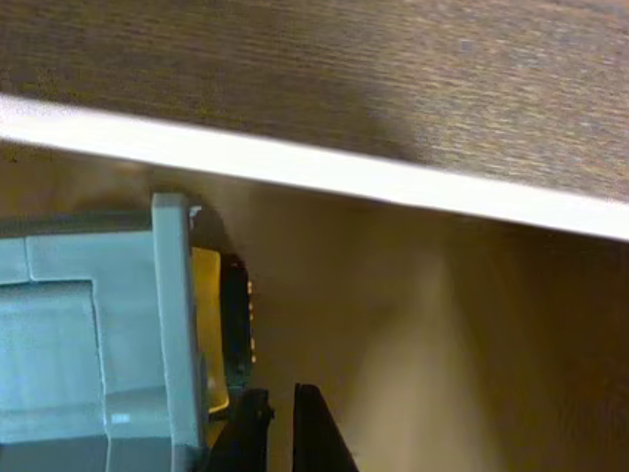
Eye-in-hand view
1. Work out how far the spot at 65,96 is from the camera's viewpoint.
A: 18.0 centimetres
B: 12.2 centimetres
B
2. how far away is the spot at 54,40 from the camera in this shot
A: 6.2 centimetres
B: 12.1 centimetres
B
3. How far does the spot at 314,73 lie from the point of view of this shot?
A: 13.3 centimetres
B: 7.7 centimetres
A
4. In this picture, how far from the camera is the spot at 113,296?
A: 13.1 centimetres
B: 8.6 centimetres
B
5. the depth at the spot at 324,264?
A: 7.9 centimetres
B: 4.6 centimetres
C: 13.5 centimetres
C
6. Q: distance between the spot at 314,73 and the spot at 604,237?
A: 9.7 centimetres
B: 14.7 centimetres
A
